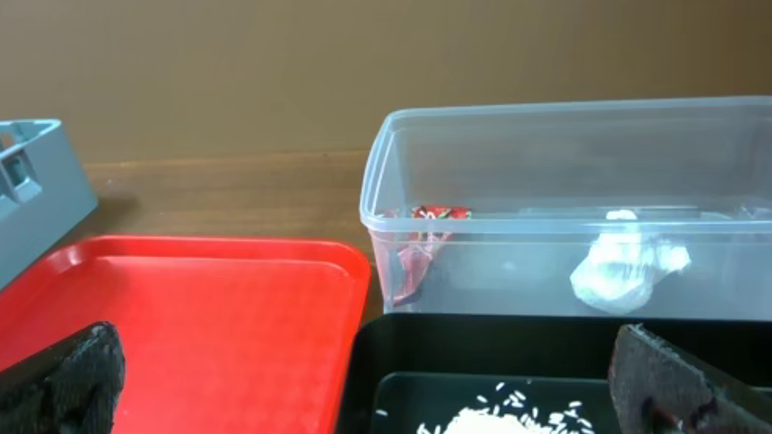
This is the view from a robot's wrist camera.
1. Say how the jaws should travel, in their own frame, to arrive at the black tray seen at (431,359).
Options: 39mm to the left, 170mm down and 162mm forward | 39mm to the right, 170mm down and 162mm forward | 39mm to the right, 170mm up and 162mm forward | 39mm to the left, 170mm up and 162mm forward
39mm to the right, 170mm down and 162mm forward
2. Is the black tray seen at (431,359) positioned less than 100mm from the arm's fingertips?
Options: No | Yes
No
